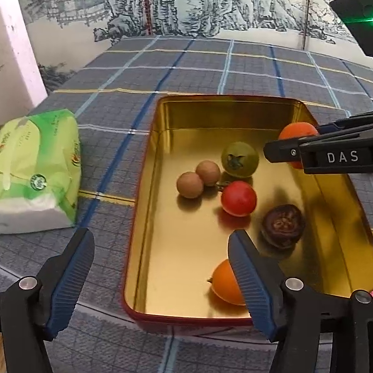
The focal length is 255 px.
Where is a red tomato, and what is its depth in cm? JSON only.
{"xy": [239, 198], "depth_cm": 20.4}
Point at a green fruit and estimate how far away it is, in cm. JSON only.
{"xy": [240, 156], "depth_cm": 23.2}
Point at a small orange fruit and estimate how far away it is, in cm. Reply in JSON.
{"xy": [226, 283], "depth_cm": 14.7}
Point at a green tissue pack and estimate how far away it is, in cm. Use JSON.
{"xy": [31, 171], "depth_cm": 21.1}
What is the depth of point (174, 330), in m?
0.136
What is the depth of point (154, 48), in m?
0.587
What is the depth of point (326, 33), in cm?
58.8
